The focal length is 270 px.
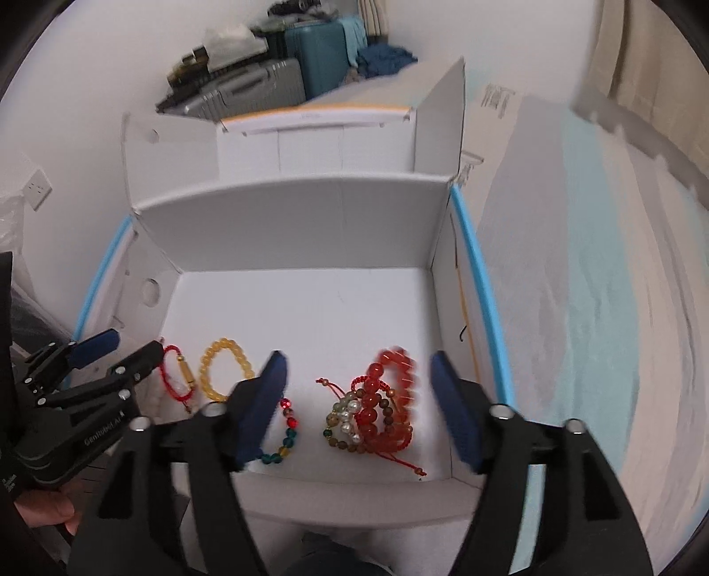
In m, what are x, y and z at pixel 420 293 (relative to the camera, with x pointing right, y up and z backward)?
(0.063, -0.005, -0.288)

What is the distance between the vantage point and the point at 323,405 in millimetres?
228

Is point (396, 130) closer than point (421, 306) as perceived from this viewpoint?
No

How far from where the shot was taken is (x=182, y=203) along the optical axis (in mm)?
222

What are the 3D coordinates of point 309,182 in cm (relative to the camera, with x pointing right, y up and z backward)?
(-4.4, 8.9, -21.6)

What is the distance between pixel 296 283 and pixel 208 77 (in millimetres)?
741

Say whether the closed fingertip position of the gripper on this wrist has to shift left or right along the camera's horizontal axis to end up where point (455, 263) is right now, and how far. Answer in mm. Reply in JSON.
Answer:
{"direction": "right", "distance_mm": 73}

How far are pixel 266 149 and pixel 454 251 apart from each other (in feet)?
1.20

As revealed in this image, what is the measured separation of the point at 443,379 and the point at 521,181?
1.569 ft

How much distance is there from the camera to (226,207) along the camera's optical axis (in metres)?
0.23

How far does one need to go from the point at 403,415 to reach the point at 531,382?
0.14 m

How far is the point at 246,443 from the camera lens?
0.07 metres

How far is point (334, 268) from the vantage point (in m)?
0.31

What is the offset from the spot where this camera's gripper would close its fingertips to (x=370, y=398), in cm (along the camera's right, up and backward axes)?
(0.7, -6.0, -9.6)

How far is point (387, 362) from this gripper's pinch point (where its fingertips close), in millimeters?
126

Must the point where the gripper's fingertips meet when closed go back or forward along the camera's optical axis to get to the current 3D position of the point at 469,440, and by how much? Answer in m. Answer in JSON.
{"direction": "back", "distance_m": 0.060}

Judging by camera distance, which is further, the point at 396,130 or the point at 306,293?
the point at 396,130

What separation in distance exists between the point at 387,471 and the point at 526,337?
7.68 inches

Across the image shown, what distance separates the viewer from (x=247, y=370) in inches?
9.65

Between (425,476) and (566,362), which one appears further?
(566,362)

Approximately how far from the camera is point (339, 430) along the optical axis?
0.21 m

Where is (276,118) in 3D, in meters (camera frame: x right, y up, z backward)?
(-0.143, 0.284, -0.378)

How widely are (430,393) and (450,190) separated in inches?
7.05

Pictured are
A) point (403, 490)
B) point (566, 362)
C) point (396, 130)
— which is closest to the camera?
point (403, 490)

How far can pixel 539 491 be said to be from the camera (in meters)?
0.17

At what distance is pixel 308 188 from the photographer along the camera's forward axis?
8.72 inches

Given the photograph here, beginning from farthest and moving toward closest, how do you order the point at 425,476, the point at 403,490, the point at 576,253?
the point at 576,253 → the point at 425,476 → the point at 403,490
